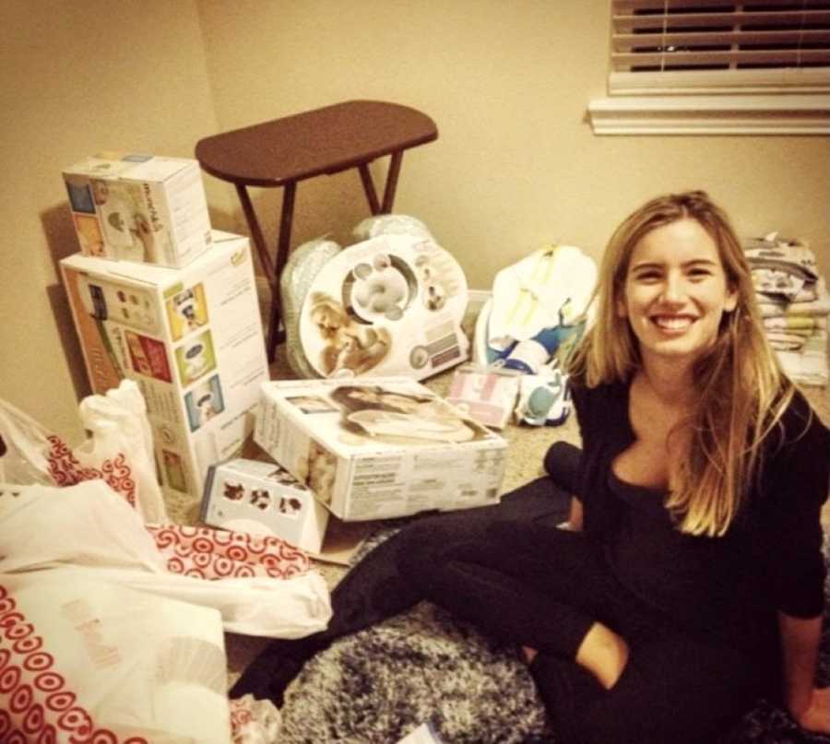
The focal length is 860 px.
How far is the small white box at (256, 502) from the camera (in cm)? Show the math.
Edge pixels: (205, 483), (328, 521)
Real size: about 23.3 cm
Size in pixels = sqrt((328 - 205)^2 + (521 - 483)^2) = 129 px
Depth = focal length * real size / size in pixels = 860 * 23.3 / 129 = 155.3 cm
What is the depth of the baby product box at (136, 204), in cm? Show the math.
Edge pixels: (69, 209), (209, 210)
Real size: about 26.4 cm
Size in pixels = sqrt((209 - 69)^2 + (210 - 209)^2) = 140 px
Depth = focal length * real size / size in pixels = 860 * 26.4 / 140 = 162.2 cm
